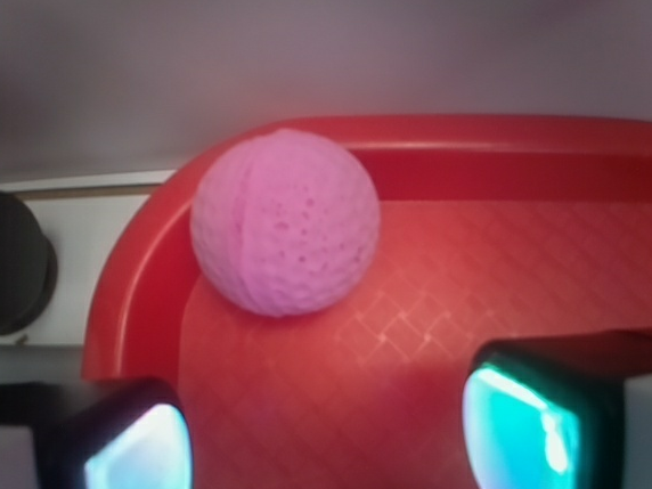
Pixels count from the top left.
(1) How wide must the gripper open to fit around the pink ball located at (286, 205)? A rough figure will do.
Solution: 4 cm
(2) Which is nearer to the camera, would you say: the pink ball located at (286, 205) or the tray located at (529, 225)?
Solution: The pink ball
